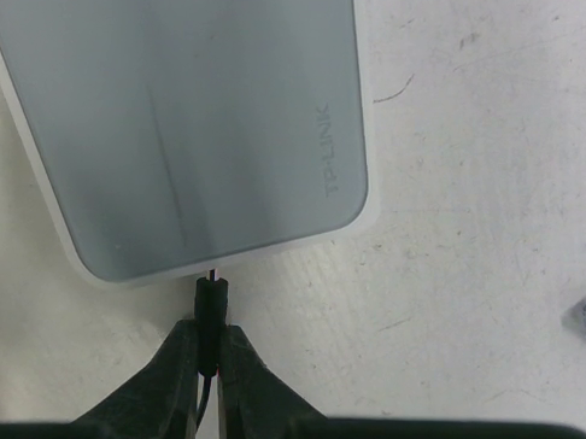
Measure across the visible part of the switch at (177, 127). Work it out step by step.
Real span ≈ 7.1 cm
Edge pixels: (20, 134), (369, 119)
Apparent span = √((369 − 20)² + (134 − 119)²) = 349 px
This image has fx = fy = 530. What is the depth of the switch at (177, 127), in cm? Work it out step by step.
Depth = focal length × real span ÷ apparent span = 530 × 7.1 ÷ 349 = 10.8 cm
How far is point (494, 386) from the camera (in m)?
0.177
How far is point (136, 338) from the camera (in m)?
0.150
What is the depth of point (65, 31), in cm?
9.6
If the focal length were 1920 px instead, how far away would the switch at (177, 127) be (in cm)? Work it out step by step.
Depth = focal length × real span ÷ apparent span = 1920 × 7.1 ÷ 349 = 39.1 cm
